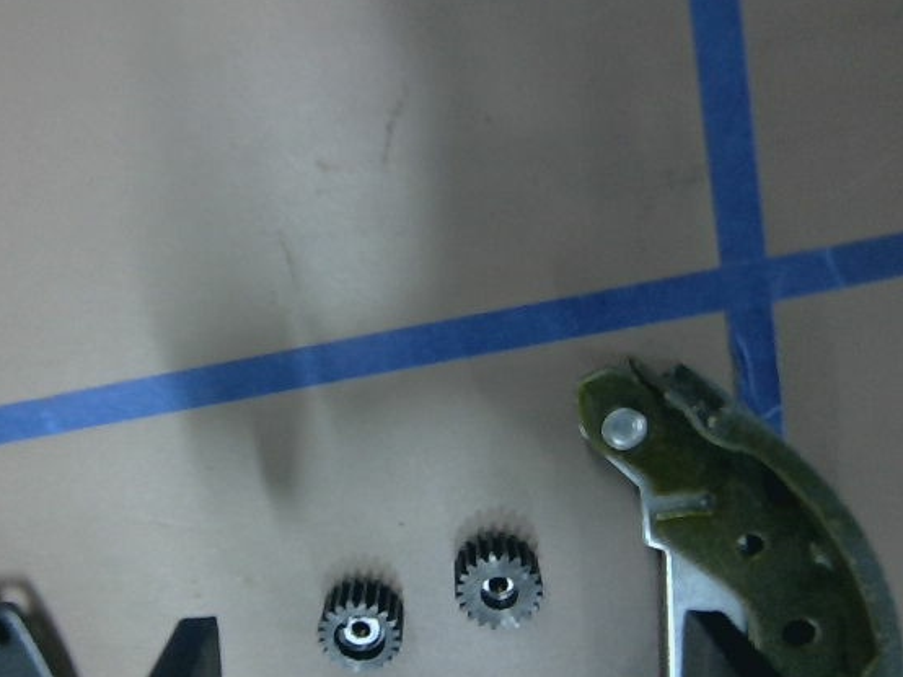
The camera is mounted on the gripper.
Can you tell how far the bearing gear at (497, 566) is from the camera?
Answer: approx. 18.7 centimetres
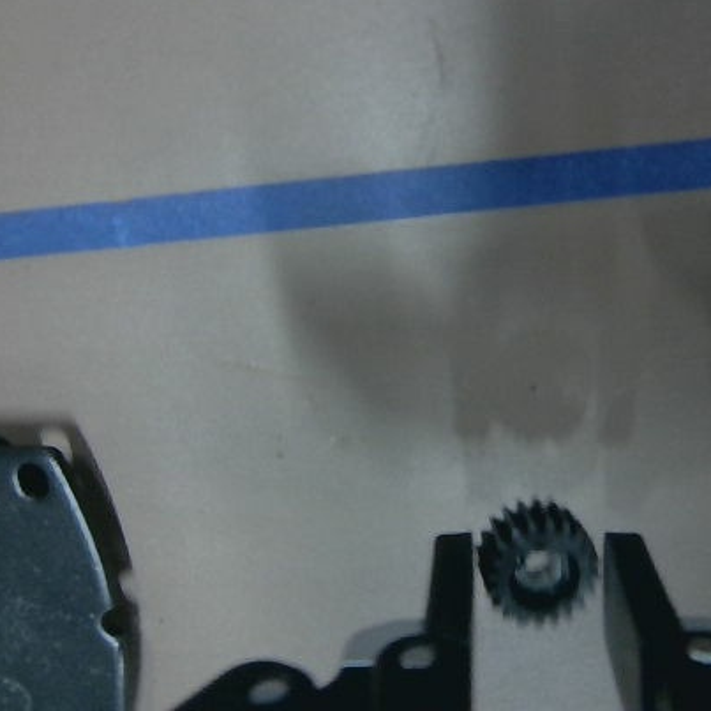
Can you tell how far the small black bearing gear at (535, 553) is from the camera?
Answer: approx. 15.7 centimetres
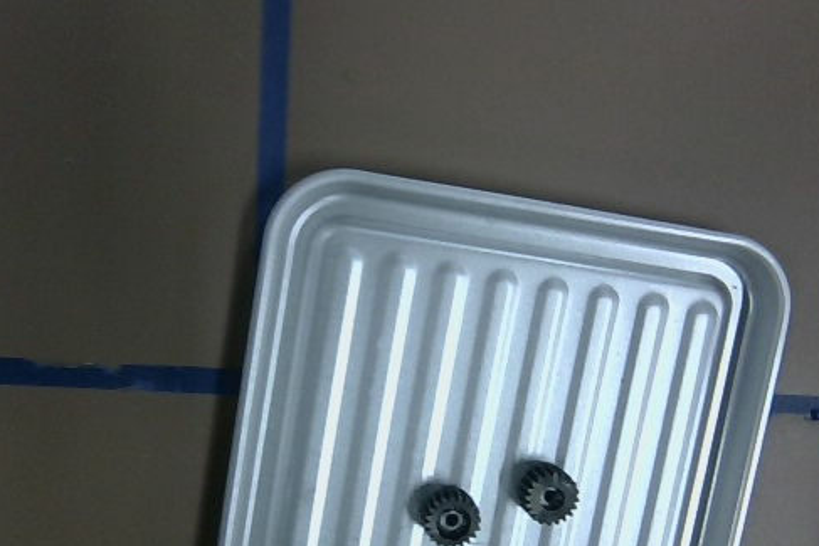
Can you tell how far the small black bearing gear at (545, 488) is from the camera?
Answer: approx. 29.4 centimetres
